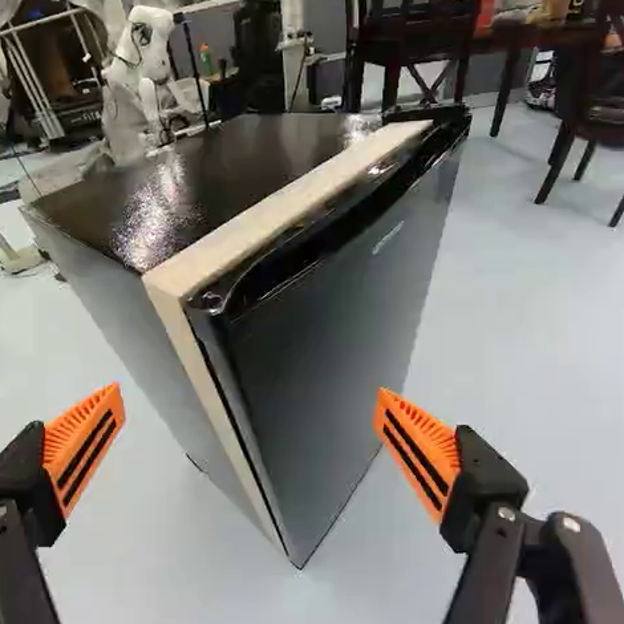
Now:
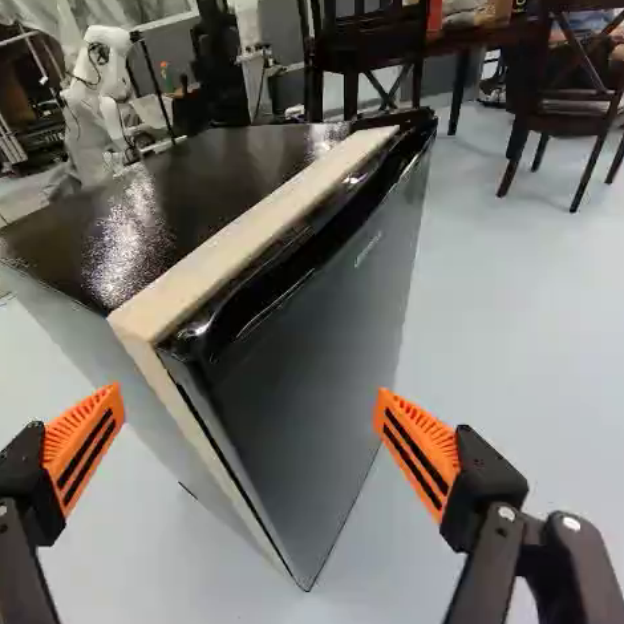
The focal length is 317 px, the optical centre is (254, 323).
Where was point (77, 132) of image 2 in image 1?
[115, 111]
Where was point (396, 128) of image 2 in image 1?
[429, 122]
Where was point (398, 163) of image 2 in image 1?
[426, 158]
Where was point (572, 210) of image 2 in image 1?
[612, 224]
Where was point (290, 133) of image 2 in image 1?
[323, 122]
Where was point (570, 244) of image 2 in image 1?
[605, 259]
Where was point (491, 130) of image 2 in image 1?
[536, 134]
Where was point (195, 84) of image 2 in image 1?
[234, 69]
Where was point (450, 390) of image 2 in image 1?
[462, 395]
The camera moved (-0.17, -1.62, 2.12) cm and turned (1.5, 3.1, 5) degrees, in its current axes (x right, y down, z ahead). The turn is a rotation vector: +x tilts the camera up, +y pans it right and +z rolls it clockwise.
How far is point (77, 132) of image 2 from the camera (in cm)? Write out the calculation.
Match in image 1: (115, 111)
Lens distortion: small
Without the rotation = (115, 111) rotated by (-1.5, -3.1, -5) degrees = (79, 131)
Shift in x = 79 - 77 = 2 px, too small to triangulate
Depth by eye ≈ 267.5 cm
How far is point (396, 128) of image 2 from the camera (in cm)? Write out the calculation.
Match in image 1: (429, 122)
Lens distortion: small
Without the rotation = (429, 122) rotated by (-1.5, -3.1, -5) degrees = (388, 125)
Shift in x = 388 - 396 = -8 px, too small to triangulate
Depth by eye ≈ 40.0 cm
